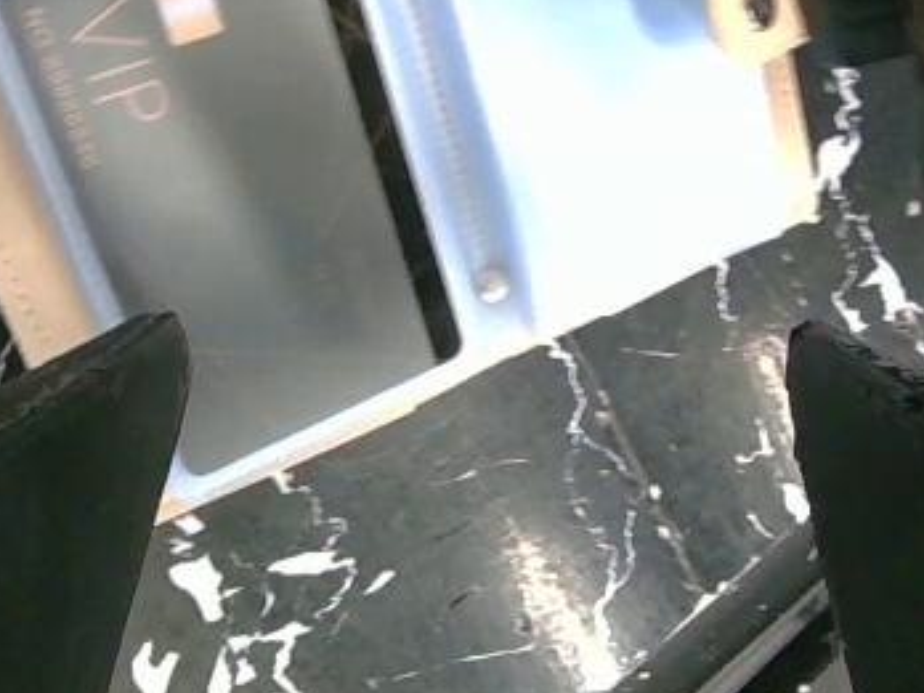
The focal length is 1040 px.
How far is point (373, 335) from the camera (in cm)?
18.5
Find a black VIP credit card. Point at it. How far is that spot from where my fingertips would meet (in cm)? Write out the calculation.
Where the fingertips would meet: pixel (479, 340), depth ≈ 14.9 cm
Black VIP credit card: pixel (203, 65), depth ≈ 16.6 cm
Ahead = object depth - fingertip depth = 16.6 - 14.9 = 1.7 cm
Right of the fingertips ≈ -4.5 cm
Down from the fingertips ≈ -4.2 cm
Distance = √(ahead² + right² + down²) = √(1.7² + (-4.5)² + (-4.2)²) = 6.4 cm
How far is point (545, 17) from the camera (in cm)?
19.2
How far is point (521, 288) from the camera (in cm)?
19.8
